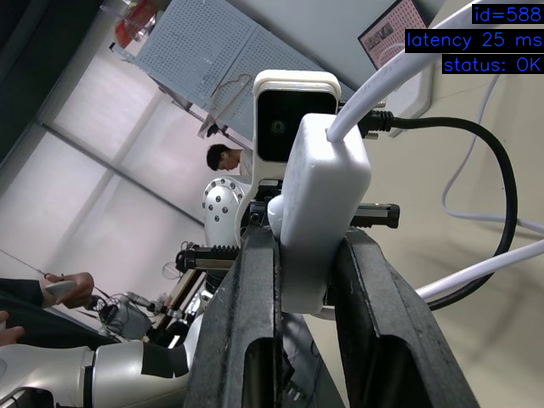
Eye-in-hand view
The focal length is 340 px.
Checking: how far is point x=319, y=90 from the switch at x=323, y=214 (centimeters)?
Straight-line distance, point x=319, y=90 to the switch at x=323, y=214: 11.1 cm.
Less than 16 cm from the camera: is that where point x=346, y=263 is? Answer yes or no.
yes
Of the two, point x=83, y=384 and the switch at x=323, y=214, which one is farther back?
Between point x=83, y=384 and the switch at x=323, y=214, the greater distance from the camera belongs to point x=83, y=384.
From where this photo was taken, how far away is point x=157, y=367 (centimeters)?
Along the camera's viewing axis, point x=157, y=367 is 28.8 cm out.
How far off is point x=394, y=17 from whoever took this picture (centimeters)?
The z-distance from the camera to point x=394, y=17 is 91.7 cm.
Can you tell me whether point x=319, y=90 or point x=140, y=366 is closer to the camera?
Looking at point x=319, y=90 and point x=140, y=366, what sits nearer the lens is point x=319, y=90.
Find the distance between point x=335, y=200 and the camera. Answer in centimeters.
The camera is separated from point x=335, y=200 by 7.3 cm.
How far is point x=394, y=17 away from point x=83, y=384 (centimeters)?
Point x=394, y=17 and point x=83, y=384 sit about 105.3 cm from each other.
